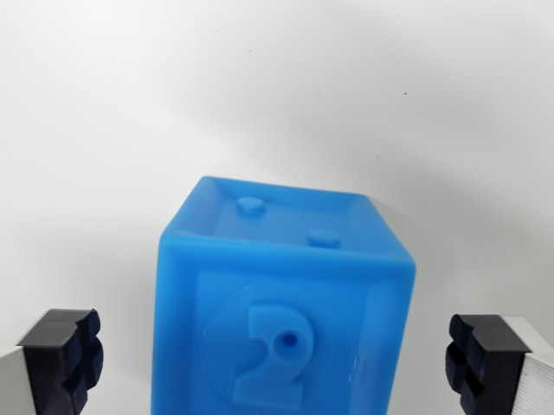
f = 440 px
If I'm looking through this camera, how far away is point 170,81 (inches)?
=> 5.1 in.
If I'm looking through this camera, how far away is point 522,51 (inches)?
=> 5.0 in.
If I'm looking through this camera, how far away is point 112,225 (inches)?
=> 5.5 in.
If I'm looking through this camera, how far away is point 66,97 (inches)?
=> 5.1 in.
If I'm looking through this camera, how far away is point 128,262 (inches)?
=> 5.7 in.
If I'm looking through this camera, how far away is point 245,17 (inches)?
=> 4.9 in.
